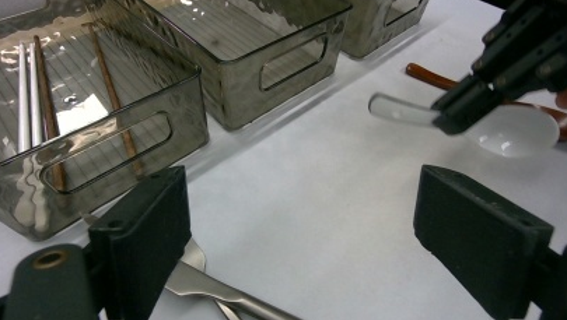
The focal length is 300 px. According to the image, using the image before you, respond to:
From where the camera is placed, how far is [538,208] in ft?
0.836

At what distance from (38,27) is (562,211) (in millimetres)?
553

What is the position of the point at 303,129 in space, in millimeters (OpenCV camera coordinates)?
(19, -29, 290)

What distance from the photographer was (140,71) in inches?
12.58

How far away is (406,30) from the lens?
413 millimetres

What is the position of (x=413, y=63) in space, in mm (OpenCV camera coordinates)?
(151, -112, 353)

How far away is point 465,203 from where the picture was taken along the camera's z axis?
0.077 metres

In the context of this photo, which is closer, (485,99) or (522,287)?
(522,287)

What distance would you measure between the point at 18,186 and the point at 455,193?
0.216 metres

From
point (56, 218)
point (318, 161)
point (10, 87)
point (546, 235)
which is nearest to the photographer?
point (546, 235)

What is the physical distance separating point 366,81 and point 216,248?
24.1cm

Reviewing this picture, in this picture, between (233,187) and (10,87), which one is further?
(10,87)

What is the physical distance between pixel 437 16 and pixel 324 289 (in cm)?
43.5

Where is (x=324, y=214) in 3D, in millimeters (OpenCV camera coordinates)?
(31, 42, 237)

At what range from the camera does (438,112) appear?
0.224m

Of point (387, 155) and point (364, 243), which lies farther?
point (387, 155)

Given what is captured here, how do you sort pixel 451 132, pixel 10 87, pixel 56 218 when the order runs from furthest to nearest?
pixel 10 87
pixel 451 132
pixel 56 218

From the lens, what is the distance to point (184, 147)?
0.814 ft

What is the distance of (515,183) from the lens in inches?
10.59

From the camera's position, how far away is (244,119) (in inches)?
10.90

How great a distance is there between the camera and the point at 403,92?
33.4 cm

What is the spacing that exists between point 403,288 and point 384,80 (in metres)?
0.227

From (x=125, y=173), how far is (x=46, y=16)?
261 millimetres
